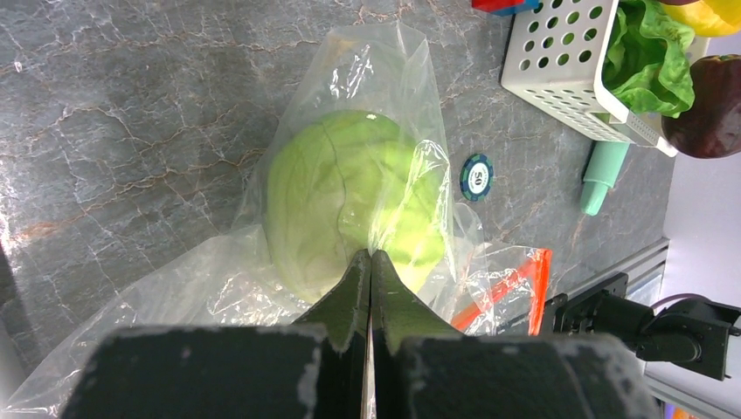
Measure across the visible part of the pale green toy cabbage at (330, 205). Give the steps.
True size ≈ 7.8 cm
Opposite edges: (266, 212), (438, 195)
Size in the image = √((438 - 266)² + (212 - 195)²) = 173 px
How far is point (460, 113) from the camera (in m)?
0.294
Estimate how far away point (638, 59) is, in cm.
26.9
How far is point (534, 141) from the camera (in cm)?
36.4
